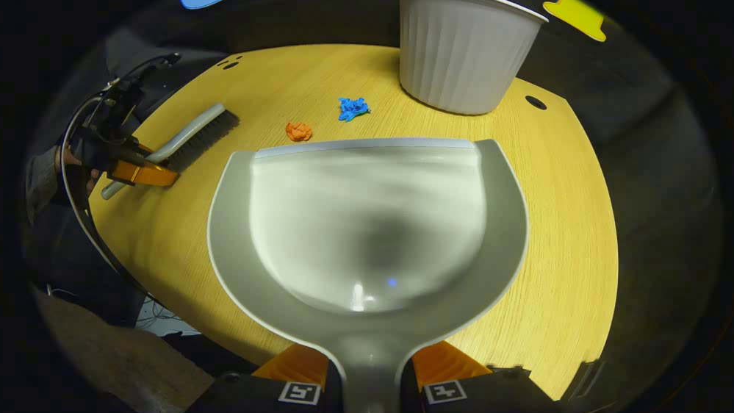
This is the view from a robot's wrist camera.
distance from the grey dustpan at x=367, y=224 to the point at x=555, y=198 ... 29.8 cm.
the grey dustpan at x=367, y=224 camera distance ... 16.9 cm.
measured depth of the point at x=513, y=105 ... 37.6 cm.
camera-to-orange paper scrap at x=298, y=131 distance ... 32.8 cm.
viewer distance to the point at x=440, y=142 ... 16.7 cm.
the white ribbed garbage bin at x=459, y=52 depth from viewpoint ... 22.7 cm.
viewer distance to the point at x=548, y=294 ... 20.6 cm.
